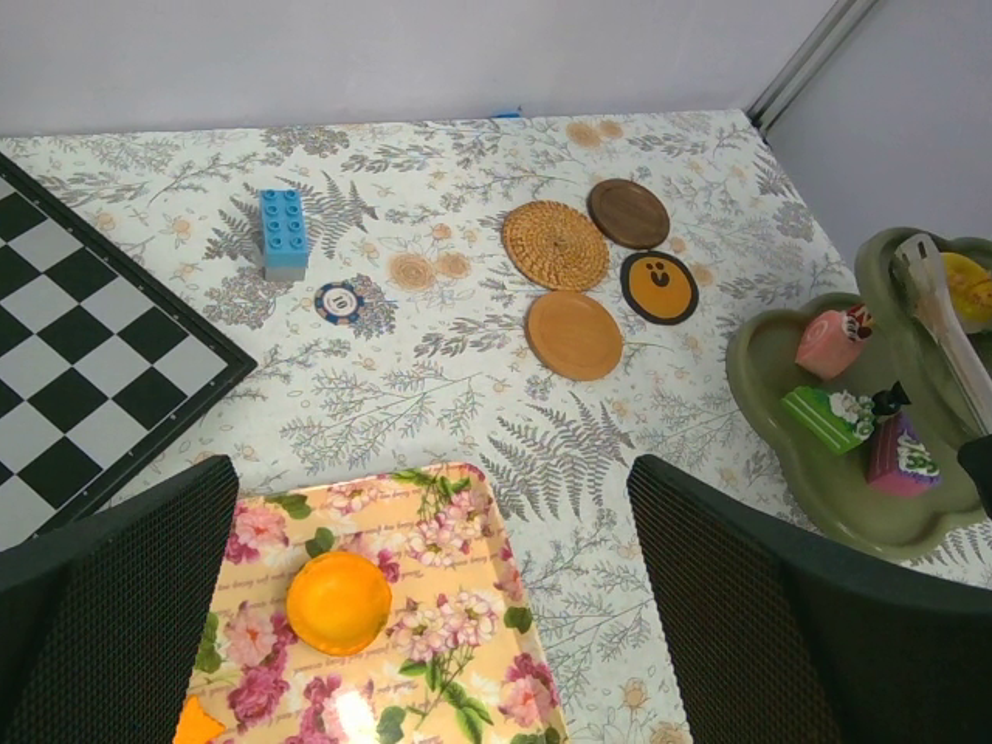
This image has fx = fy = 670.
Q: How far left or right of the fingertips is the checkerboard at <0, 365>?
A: 29.0 centimeters left
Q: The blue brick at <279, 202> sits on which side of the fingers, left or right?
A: left
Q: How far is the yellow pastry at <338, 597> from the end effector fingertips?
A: 29.6 centimeters
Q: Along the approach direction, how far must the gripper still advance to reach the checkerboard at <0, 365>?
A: 20.4 centimeters
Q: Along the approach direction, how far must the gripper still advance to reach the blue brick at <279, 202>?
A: 36.8 centimeters
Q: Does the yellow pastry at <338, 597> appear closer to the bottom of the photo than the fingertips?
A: yes
